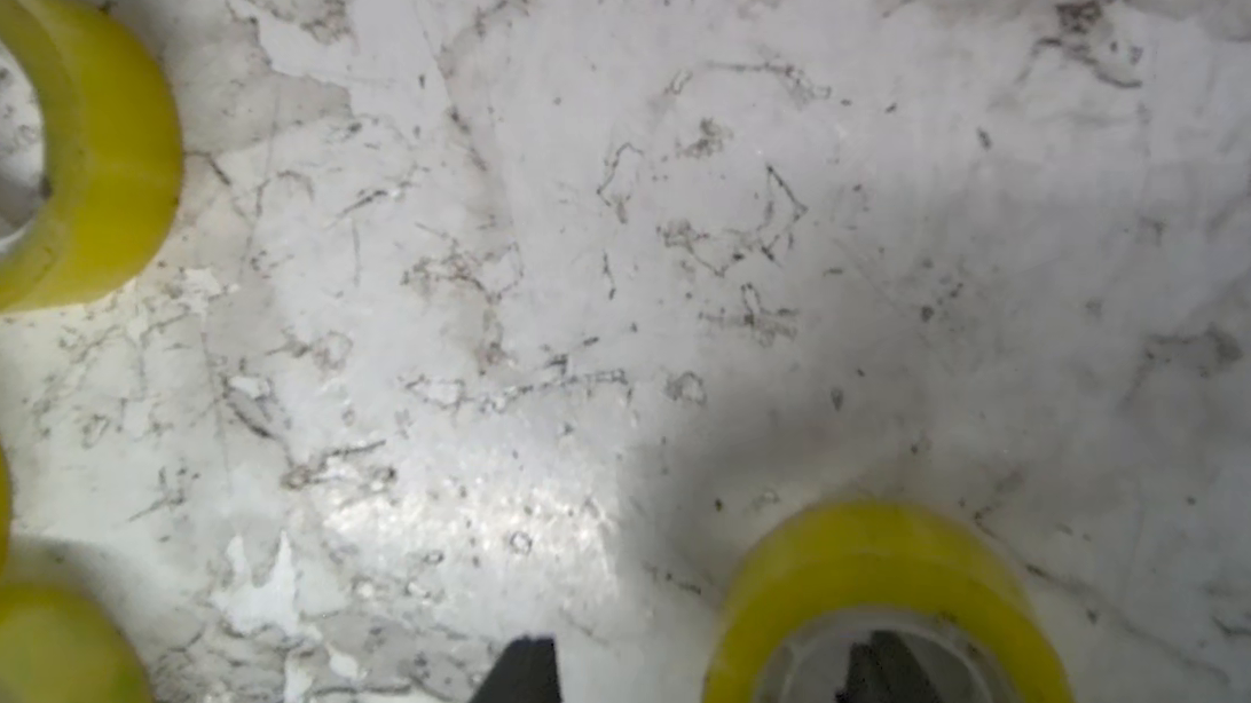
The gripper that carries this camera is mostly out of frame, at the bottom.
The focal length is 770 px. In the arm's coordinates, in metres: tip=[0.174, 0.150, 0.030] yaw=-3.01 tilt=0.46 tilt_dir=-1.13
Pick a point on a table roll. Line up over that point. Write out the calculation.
Table roll: at (892, 549)
Going straight down, the gripper lands at: (710, 695)
Error right in the picture ≈ 0.022 m
Error up in the picture ≈ 0.017 m
Picture right, in the arm's axes = (cos(yaw), sin(yaw)) = (cos(-3.01), sin(-3.01)) = (-0.991, -0.131)
Picture up, in the arm's axes = (-sin(yaw), cos(yaw)) = (0.131, -0.991)
Move = error right × picture right + error up × picture up = 0.022 × (-0.991, -0.131) + 0.017 × (0.131, -0.991) = (-0.020, -0.020) m
New position = tip + move = (0.174, 0.150) + (-0.020, -0.020) = (0.154, 0.130) m
Distance to move = √((-0.020)² + (-0.020)²) = 0.028 m
Lined up to begin with (within 0.02 m)? 0.028 ≥ 0.02, so no
